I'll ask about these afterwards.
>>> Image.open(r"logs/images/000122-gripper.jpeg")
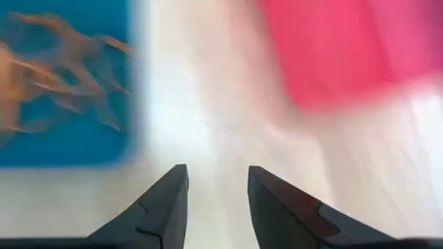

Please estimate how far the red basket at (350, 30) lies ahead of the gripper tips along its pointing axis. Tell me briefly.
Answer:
About 18.6 centimeters, forward only.
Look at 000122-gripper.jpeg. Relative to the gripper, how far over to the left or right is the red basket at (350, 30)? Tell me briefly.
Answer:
Just about 13.7 centimeters to the right.
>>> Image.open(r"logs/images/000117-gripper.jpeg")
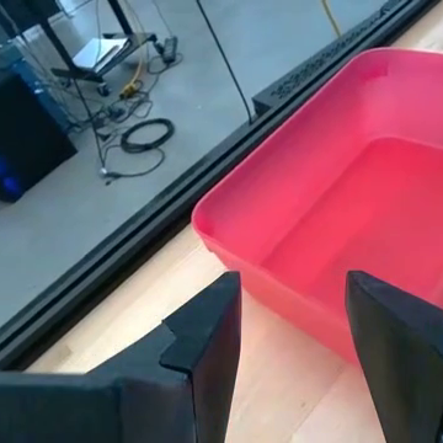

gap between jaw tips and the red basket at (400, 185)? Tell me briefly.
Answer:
My estimate: 19.1 centimeters.
